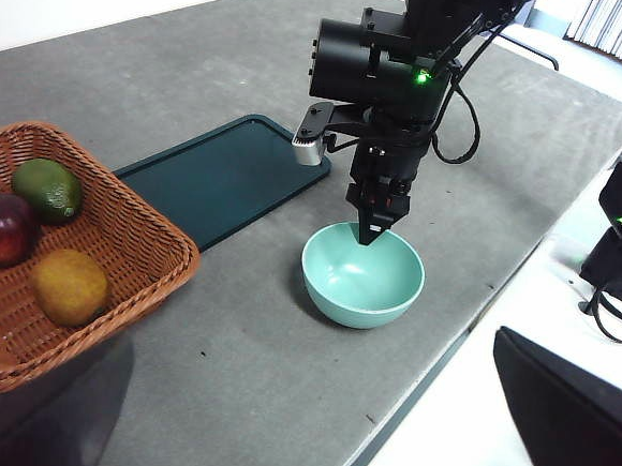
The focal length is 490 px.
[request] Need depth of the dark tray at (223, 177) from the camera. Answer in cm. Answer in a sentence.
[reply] In camera coordinates, the dark tray at (223, 177) has a depth of 61.2 cm.
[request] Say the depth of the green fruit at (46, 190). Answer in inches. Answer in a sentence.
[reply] The depth of the green fruit at (46, 190) is 19.0 in.
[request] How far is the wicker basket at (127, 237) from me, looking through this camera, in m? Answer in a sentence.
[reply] The z-distance from the camera to the wicker basket at (127, 237) is 0.489 m.
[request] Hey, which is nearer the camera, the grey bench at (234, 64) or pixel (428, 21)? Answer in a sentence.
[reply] Of the grey bench at (234, 64) and pixel (428, 21), the shallower in depth is pixel (428, 21).
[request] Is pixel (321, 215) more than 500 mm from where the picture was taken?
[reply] Yes
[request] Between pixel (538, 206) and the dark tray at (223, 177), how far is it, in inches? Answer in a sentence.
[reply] A straight line from the dark tray at (223, 177) to pixel (538, 206) would be 16.6 in long.
